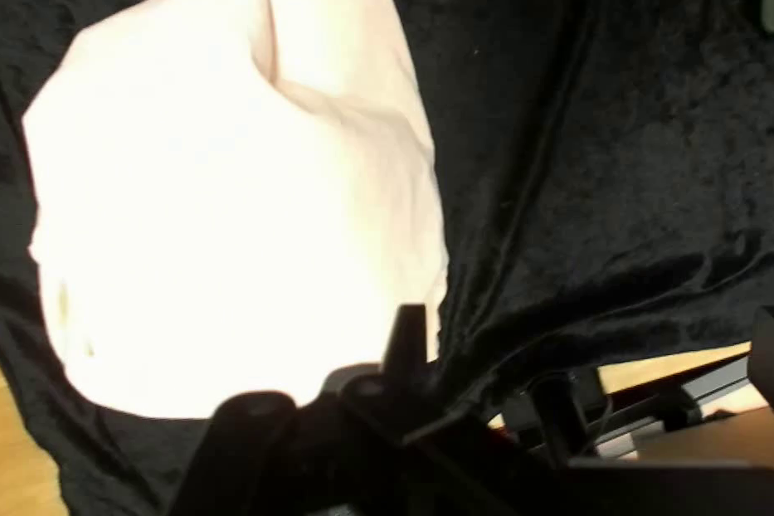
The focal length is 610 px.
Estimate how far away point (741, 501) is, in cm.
8.8
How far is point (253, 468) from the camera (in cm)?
9.2
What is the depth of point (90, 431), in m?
0.42
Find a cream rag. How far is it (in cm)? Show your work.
Location: (225, 211)
Endpoints: (37, 213), (433, 153)
Span in pixels = √((433 - 37)² + (213 - 153)²) = 401 px
Actual span ≈ 20.8 cm
Distance from the camera = focal length × actual span / span in pixels = 610 × 20.8 / 401 = 31.6 cm
